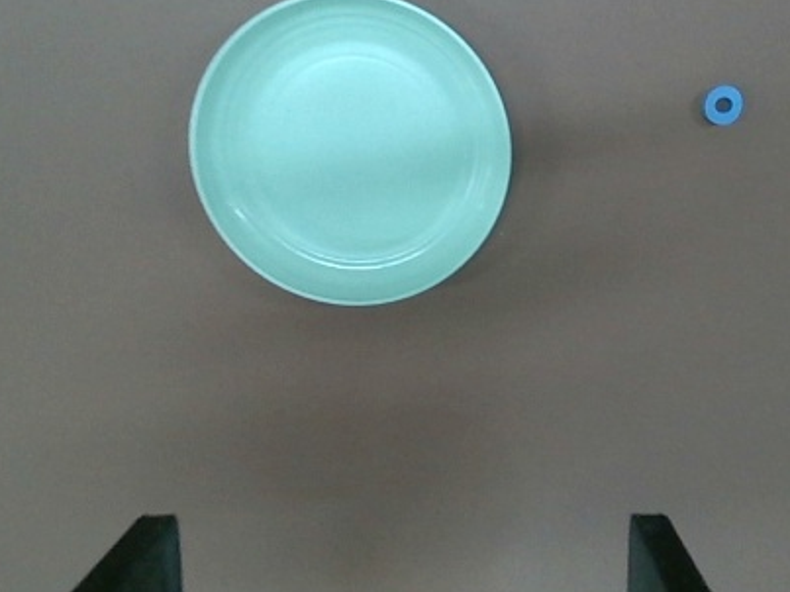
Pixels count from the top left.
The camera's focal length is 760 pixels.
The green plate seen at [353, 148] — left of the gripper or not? yep
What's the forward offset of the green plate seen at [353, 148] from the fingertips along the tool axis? approx. 33.4cm
